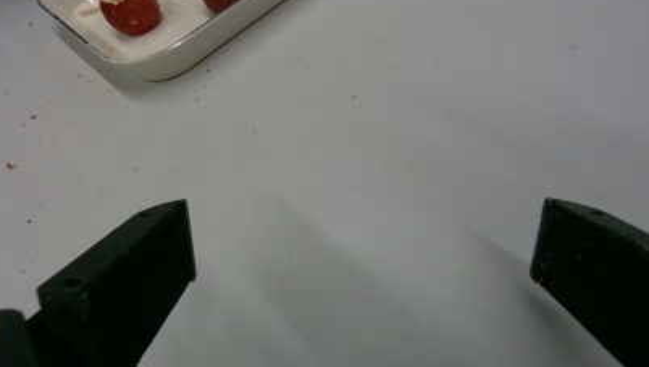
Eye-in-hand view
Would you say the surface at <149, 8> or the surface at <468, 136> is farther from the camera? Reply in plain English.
The more distant is the surface at <149, 8>.
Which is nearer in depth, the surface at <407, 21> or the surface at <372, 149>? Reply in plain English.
The surface at <372, 149> is nearer.
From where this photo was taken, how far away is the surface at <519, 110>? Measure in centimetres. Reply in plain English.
I'd estimate 13.6 centimetres.
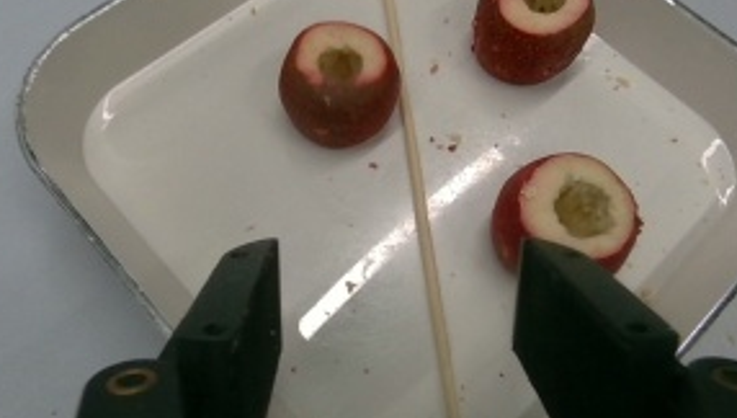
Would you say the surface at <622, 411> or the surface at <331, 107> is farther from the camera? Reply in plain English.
The more distant is the surface at <331, 107>.
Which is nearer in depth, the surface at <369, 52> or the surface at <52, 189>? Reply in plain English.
The surface at <52, 189> is nearer.
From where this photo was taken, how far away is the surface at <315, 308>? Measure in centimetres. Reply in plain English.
I'd estimate 12.7 centimetres.
